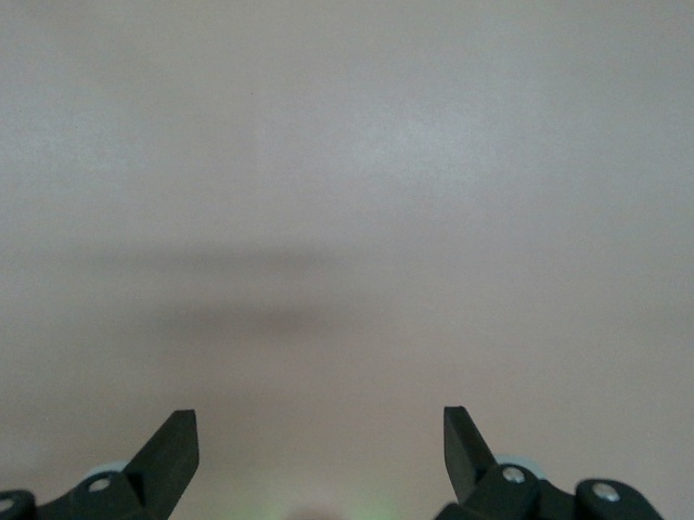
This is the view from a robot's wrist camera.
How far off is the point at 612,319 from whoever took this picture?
62.0 centimetres.
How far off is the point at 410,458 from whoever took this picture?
66.3 centimetres.
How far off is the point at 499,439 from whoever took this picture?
65.6 centimetres.
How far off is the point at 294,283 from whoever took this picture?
61.5 centimetres.
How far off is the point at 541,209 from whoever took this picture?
59.3 centimetres.
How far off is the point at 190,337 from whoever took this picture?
63.1 centimetres.
